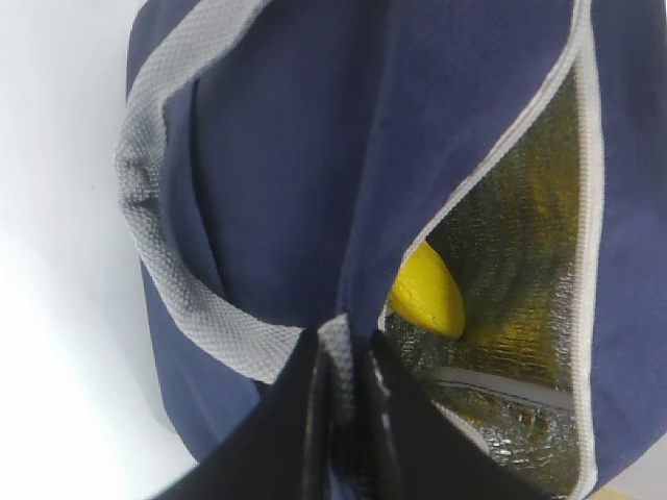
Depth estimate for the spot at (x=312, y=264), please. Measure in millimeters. It's roughly 126 millimeters from the lens.
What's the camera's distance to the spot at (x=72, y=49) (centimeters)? 26.9 centimeters, roughly.
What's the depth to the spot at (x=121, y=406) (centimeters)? It's roughly 26.8 centimeters from the lens.
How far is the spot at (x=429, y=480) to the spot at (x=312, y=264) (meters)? Estimated: 0.068 meters.
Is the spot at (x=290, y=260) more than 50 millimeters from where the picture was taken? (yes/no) Yes.
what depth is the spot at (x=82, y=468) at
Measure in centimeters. Its depth is about 25.7 centimeters.
